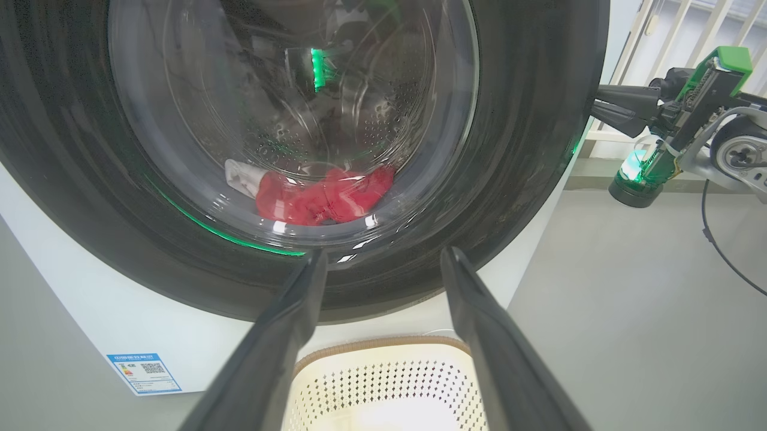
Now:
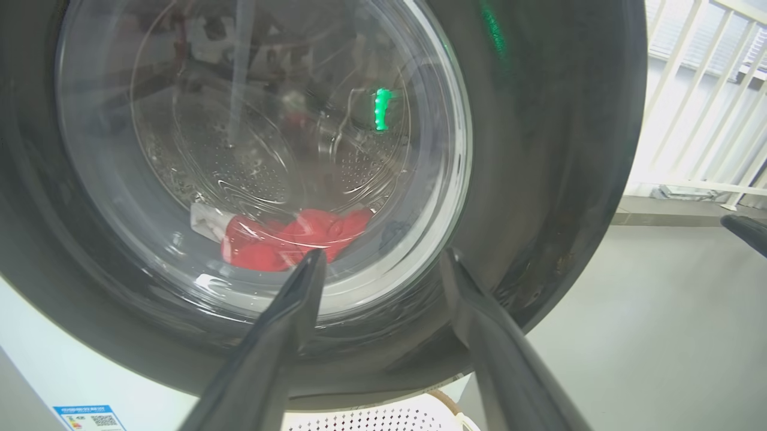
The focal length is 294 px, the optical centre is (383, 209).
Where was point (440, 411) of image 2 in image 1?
[465, 362]
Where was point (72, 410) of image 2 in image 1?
[123, 358]
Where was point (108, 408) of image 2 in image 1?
[156, 356]
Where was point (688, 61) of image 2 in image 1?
[735, 11]
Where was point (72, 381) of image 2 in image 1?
[122, 329]
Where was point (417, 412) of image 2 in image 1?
[443, 364]
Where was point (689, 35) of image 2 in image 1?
out of view
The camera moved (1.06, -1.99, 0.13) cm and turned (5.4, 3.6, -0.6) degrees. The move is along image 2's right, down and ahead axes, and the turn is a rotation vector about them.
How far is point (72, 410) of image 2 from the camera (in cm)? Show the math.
In image 1: (123, 358)
Lens distortion: too large to triangulate
Estimated depth ~ 31.5 cm
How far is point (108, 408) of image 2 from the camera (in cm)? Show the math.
In image 1: (156, 356)
Lens distortion: too large to triangulate
Estimated depth ~ 32.4 cm
